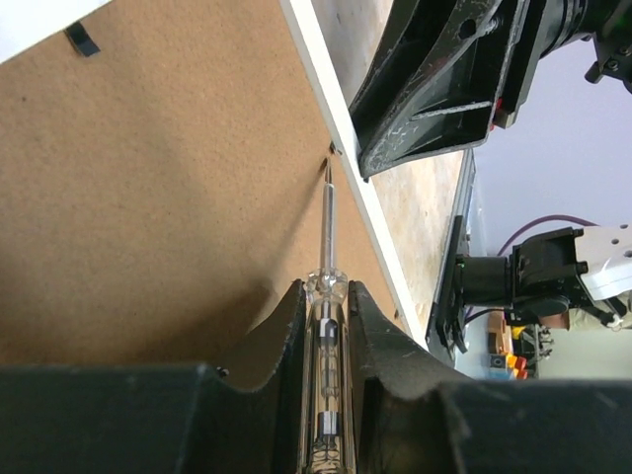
i need the depth for the spot at [575, 197] -> 74.3 centimetres
What is the Euclidean distance between the spot at [425, 85] and the spot at [475, 368]? -> 60.0 centimetres
How far is the spot at [453, 285] from where the picture was taken? -> 50.7 centimetres
